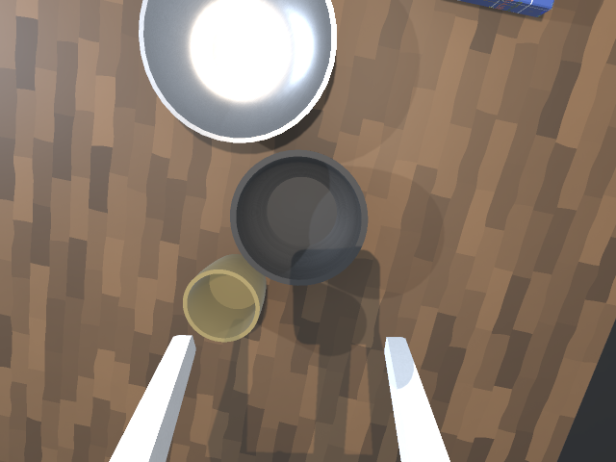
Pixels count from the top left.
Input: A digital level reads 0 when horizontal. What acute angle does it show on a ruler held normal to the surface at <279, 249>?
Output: approx. 44 deg
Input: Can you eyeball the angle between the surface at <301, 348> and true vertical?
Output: approx. 90 deg
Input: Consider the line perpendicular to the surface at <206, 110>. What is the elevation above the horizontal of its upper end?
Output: approx. 46 deg
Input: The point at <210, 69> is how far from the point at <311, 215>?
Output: approx. 0.12 meters
